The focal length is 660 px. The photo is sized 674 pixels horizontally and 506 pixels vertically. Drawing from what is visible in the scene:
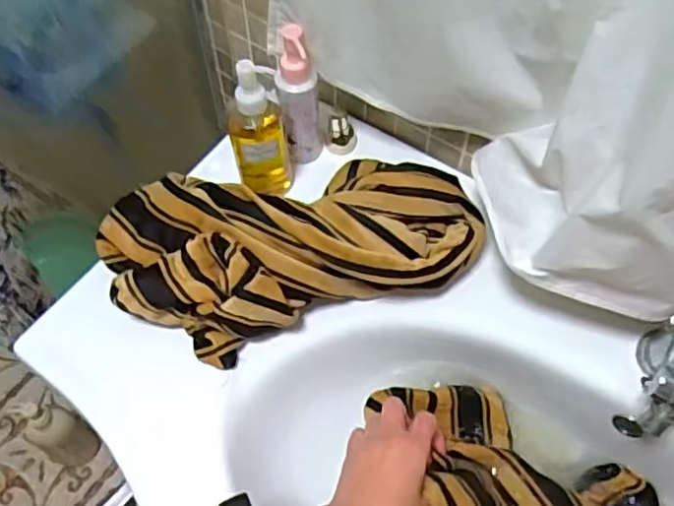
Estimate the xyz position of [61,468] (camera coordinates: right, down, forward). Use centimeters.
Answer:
(-61.6, 48.1, 146.4)

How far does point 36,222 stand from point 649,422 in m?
1.680

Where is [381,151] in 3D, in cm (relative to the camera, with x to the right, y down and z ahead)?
(5.1, -11.7, 75.4)

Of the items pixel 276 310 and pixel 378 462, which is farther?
pixel 276 310

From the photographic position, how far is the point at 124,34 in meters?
0.749

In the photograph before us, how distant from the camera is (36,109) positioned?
2.235 feet

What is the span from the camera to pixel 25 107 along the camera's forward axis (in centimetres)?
67.6

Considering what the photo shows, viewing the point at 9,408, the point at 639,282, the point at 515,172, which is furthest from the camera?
the point at 9,408

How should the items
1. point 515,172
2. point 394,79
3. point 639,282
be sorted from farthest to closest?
point 394,79
point 515,172
point 639,282

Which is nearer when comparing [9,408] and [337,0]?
[337,0]

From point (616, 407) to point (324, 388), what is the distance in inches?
11.24

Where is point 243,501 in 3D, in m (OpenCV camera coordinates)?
(-0.064, 0.171, 0.451)

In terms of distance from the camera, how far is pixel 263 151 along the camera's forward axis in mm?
636

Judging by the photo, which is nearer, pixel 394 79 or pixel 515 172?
pixel 515 172

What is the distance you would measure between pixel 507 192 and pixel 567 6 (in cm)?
16.5

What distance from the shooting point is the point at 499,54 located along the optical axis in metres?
0.525

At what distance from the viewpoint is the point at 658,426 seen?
0.522 m

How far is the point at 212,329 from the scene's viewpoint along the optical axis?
0.589 meters

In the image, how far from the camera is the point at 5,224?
609 millimetres

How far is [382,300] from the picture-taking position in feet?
2.158

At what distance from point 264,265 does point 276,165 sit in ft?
0.427

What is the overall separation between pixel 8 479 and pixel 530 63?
1.425 meters

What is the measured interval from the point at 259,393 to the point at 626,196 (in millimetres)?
361
